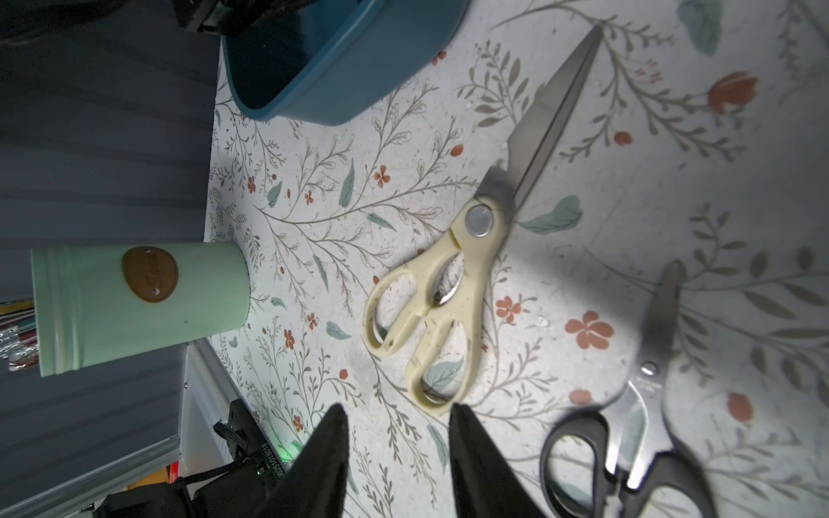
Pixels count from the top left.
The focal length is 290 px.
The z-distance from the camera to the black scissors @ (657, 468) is 4 in.
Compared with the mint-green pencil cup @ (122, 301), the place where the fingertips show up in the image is lower.
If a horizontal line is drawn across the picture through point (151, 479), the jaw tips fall above it.
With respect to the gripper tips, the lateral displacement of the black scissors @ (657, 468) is 4 in right.
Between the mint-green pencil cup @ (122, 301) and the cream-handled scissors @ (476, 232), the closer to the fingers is the cream-handled scissors.
